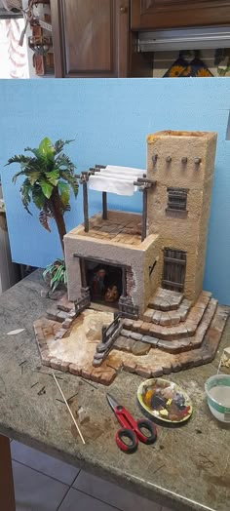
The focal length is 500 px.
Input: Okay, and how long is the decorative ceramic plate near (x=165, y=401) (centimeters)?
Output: 11.5 cm
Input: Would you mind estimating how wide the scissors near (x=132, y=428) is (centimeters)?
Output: 7.0 cm
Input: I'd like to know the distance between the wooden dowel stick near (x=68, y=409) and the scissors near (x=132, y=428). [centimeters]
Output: 13.2 cm
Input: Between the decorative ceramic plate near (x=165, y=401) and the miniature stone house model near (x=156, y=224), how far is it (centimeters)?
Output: 39.8 cm
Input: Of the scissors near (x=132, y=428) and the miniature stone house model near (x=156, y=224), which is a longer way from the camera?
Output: the miniature stone house model
